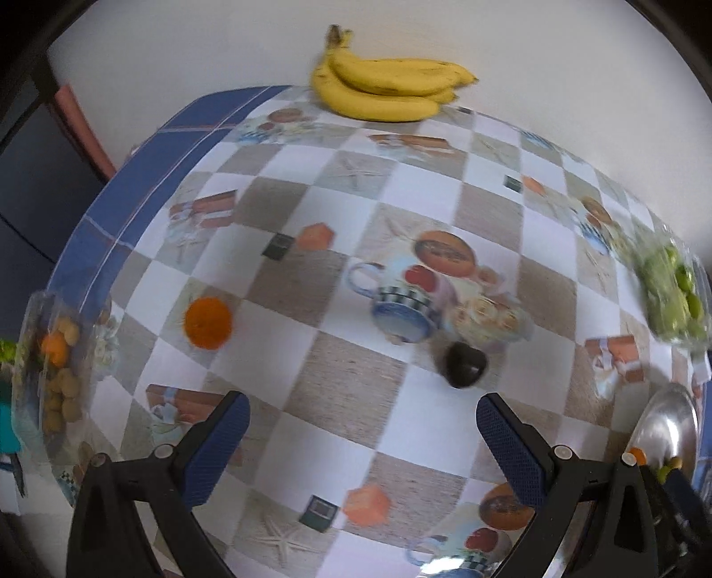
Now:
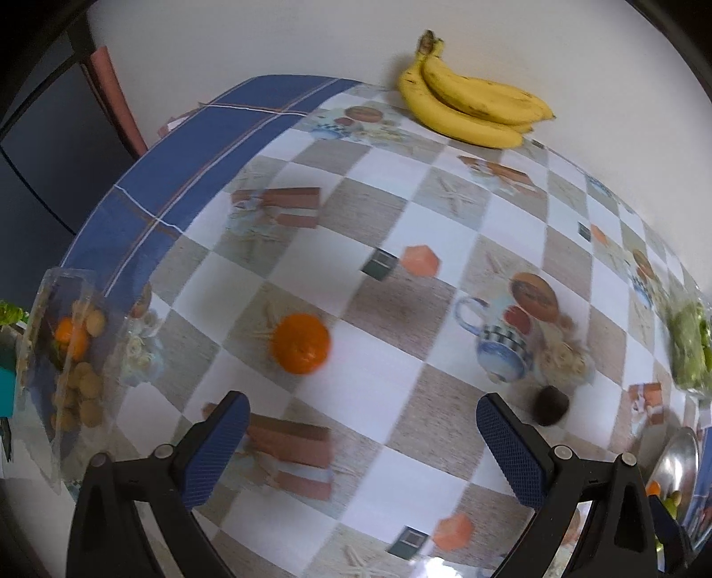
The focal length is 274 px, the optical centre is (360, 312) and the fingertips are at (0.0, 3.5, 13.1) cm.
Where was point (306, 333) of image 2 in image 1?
[210, 314]
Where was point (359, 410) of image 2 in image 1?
[259, 378]
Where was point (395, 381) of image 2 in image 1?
[290, 349]
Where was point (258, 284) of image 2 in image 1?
[184, 281]
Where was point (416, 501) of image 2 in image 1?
[320, 469]
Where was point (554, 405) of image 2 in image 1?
[469, 362]
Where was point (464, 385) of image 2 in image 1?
[360, 349]
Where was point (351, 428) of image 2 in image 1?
[254, 395]
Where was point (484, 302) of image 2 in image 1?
[380, 265]
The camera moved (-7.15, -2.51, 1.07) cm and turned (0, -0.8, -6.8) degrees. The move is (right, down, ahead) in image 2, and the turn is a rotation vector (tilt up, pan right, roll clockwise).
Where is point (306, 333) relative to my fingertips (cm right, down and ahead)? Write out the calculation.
In image 1: (210, 314)
Lens distortion: too large to triangulate
Depth ≈ 15.5 cm
Right of the camera = (x - centre x) × depth / focal length = (306 - 360) × 15.5 / 274 = -3.1 cm
Down from the camera = (y - centre y) × depth / focal length = (333 - 312) × 15.5 / 274 = 1.2 cm
Offset = (right, down, depth) - fingertips = (-3.1, 1.2, 15.5) - (0.0, 3.5, 13.1) = (-3.1, -2.3, 2.4) cm
If I closed now, would that point be between the fingertips? no
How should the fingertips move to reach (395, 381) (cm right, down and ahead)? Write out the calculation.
In image 1: (290, 349)
Lens distortion: small
Corrected for the turn = (290, 349) rotated by (0, 0.8, 6.8) degrees = (290, 341)
Disparity in x = 290 - 395 = -105 px
Pixels from centre = 290 - 360 = -70 px
Depth = (focal length × move right - pixels from centre × move ahead) / disparity = (274 × (-7.15) - (-70) × 1.07) / (-105) = (-1959.1 - (-74.9)) / (-105) = -1884.2 / (-105) = 17.9 cm
Right of the camera = (x - centre x) × depth / focal length = (395 - 360) × 17.9 / 274 = 2.3 cm
Down from the camera = (y - centre y) × depth / focal length = (381 - 312) × 17.9 / 274 = 4.5 cm
Offset = (right, down, depth) - fingertips = (2.3, 4.5, 17.9) - (0.0, 3.5, 13.1) = (2.3, 1.0, 4.8) cm
If I closed now, would that point be between the fingertips? no
